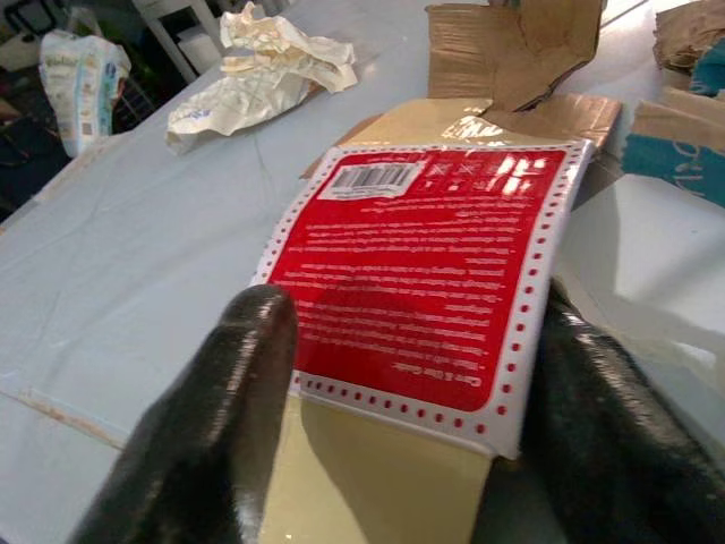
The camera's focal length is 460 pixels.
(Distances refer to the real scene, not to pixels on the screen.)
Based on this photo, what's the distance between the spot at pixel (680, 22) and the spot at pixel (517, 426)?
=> Roughly 14.1 cm.
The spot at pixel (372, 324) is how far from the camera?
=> Roughly 10.2 cm.
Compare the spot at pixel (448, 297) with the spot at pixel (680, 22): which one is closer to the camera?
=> The spot at pixel (448, 297).
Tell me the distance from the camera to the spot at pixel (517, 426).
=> Roughly 7.4 cm.
